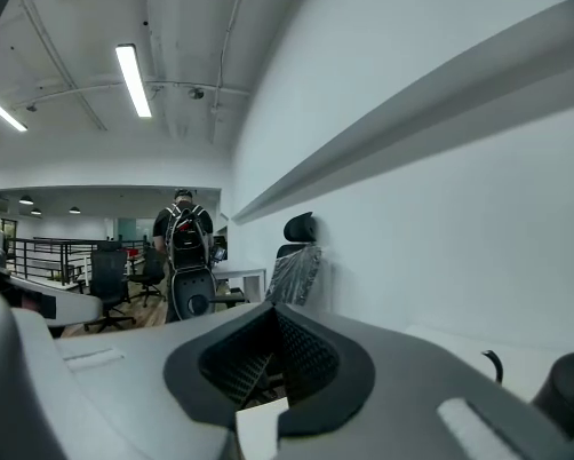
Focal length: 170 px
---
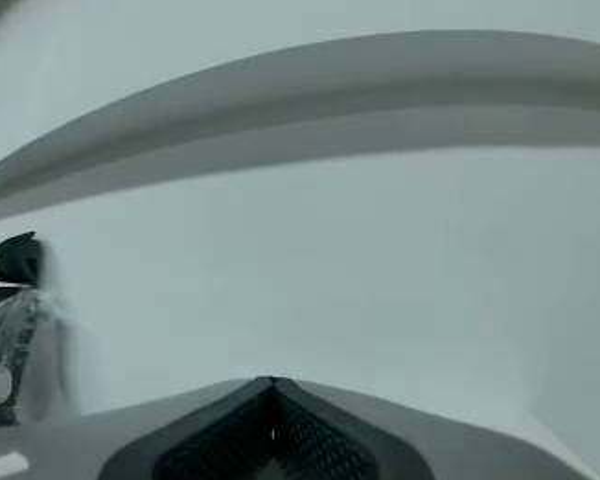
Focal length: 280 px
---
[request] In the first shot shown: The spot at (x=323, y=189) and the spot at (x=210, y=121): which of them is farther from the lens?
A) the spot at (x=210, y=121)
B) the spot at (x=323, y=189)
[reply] A
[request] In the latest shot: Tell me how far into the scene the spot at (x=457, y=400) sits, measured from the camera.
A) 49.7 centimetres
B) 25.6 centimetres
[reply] A
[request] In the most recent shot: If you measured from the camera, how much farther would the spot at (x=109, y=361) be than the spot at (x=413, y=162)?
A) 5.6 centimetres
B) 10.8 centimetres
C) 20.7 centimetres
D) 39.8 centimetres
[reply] B
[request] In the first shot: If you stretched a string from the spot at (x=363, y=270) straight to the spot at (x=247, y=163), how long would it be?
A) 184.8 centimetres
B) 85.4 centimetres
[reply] A
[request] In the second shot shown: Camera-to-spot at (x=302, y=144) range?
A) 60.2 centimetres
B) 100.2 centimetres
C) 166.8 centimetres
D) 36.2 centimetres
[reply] A
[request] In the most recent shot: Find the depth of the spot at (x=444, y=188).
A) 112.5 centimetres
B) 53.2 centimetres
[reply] B
